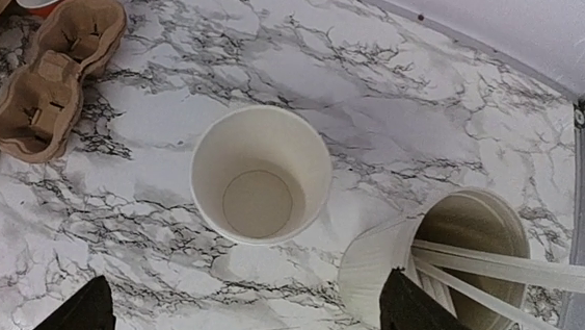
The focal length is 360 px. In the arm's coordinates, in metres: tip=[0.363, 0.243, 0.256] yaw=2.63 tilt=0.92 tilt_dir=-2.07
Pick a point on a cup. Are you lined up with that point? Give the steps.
Cup: pixel (260, 172)
Spot straight below the gripper: (249, 289)
Offset right in the image ≈ 0.011 m
Offset up in the image ≈ 0.105 m
Image right, in the arm's axes = (cos(yaw), sin(yaw)) = (cos(2.63), sin(2.63)) = (-0.872, 0.490)
Image up, in the arm's axes = (-sin(yaw), cos(yaw)) = (-0.490, -0.872)
Move = offset right × image right + offset up × image up = 0.011 × (-0.872, 0.490) + 0.105 × (-0.490, -0.872) = (-0.061, -0.086) m
Goal = tip + move = (0.363, 0.243) + (-0.061, -0.086) = (0.302, 0.157) m
Distance to move = √((-0.061)² + (-0.086)²) = 0.105 m
Lined up (within 0.02 m)? 0.105 ≥ 0.02, so no
